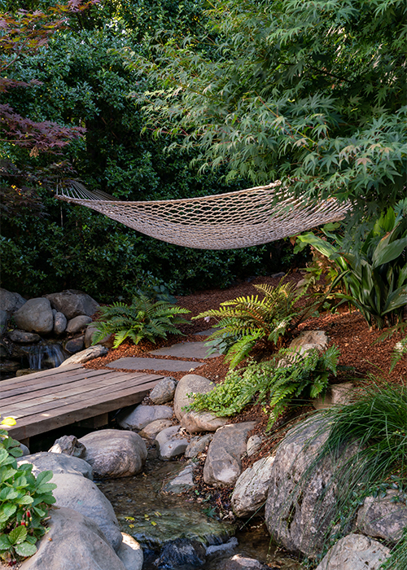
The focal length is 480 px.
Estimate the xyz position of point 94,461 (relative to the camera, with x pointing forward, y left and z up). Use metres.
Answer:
(2.50, 0.57, -0.93)

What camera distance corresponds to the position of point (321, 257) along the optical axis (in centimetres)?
397

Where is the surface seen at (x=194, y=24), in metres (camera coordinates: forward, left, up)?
(6.26, 0.11, 3.43)

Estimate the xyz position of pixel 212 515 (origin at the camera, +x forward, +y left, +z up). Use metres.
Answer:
(2.13, -0.04, -1.03)

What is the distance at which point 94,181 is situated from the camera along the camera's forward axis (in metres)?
5.86

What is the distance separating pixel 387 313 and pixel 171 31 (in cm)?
196

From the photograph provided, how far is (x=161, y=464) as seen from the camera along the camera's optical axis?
2.69m

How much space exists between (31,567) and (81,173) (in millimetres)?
5363

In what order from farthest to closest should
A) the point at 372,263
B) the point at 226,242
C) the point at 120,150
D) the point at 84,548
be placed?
the point at 120,150 > the point at 226,242 > the point at 372,263 > the point at 84,548

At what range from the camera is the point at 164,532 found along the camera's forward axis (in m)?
2.00

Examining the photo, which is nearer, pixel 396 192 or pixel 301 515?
pixel 396 192

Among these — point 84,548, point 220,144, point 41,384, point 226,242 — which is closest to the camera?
point 84,548

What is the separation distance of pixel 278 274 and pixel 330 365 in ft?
17.7

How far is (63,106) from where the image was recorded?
5.34 metres

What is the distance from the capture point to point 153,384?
3477mm

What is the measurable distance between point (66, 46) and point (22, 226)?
2.04 meters

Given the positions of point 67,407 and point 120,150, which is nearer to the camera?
point 67,407

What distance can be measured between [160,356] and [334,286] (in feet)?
5.47

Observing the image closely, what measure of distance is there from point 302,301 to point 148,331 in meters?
1.60

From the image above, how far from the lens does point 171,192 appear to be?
637cm

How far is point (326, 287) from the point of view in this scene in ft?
12.6

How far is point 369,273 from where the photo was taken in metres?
2.80

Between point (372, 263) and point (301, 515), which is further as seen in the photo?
point (372, 263)
